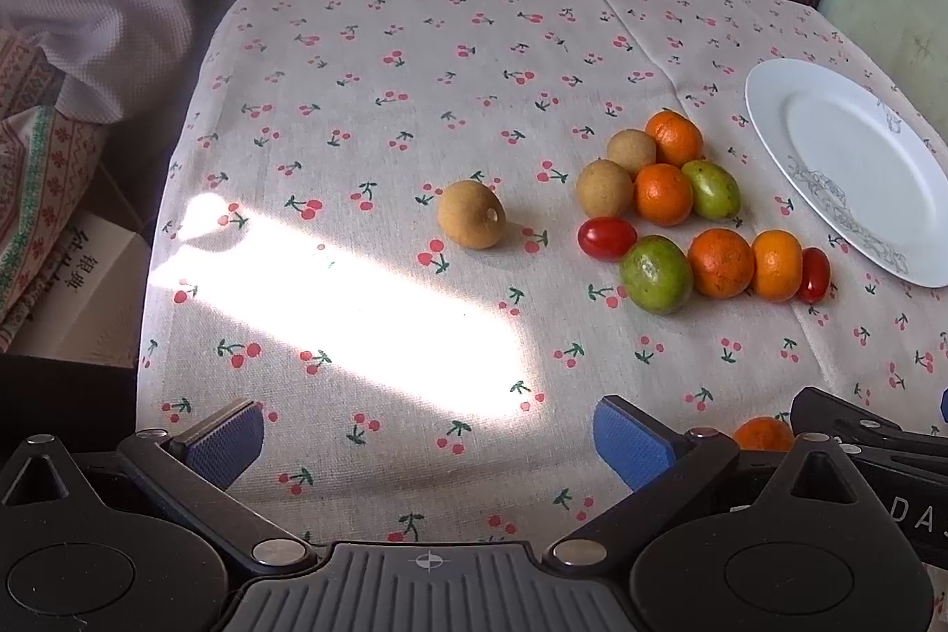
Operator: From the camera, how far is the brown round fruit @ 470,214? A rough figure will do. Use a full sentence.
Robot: Looking through the camera, the brown round fruit @ 470,214 is about 20 centimeters away.
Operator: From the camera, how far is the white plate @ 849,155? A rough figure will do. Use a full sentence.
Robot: Looking through the camera, the white plate @ 849,155 is about 26 centimeters away.
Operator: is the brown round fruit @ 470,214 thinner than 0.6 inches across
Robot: no
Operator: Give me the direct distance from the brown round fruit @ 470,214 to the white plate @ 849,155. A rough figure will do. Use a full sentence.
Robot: Going straight from the brown round fruit @ 470,214 to the white plate @ 849,155 covers 28 centimeters.
